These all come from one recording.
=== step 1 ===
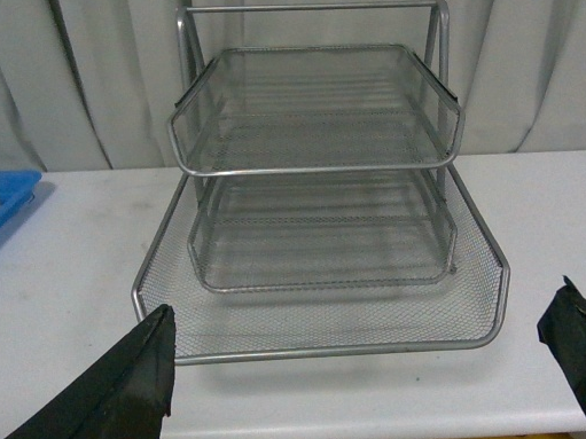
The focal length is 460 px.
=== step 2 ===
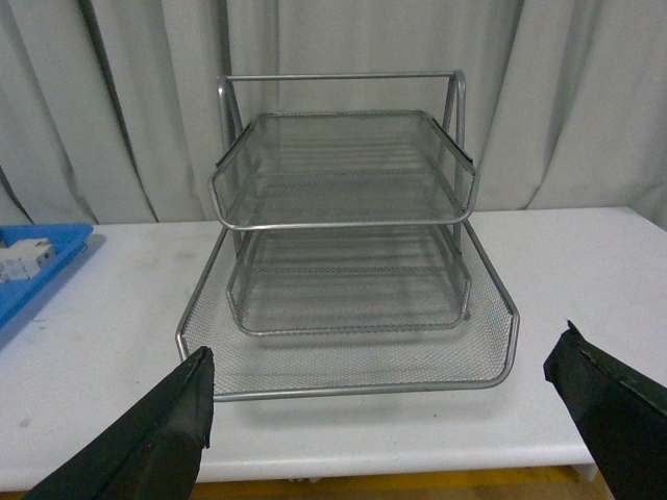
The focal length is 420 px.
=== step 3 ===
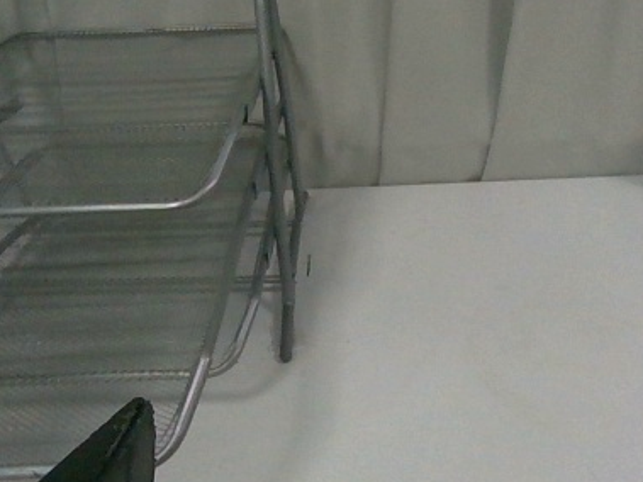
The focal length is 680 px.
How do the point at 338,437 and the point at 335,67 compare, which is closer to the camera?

point at 338,437

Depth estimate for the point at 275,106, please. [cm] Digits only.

49.7

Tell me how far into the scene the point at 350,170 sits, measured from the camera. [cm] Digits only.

74.1

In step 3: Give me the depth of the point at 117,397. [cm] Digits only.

47.4

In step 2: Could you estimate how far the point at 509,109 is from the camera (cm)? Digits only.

64.9

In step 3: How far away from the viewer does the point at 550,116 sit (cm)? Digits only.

70.0

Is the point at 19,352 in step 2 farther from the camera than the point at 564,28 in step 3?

no

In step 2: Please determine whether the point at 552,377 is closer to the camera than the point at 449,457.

yes

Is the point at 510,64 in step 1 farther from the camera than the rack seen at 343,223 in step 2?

yes

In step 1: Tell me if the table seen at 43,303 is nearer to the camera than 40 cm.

no

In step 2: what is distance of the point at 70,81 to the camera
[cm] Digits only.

59.0

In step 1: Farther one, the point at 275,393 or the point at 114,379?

point at 275,393

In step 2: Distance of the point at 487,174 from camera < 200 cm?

yes

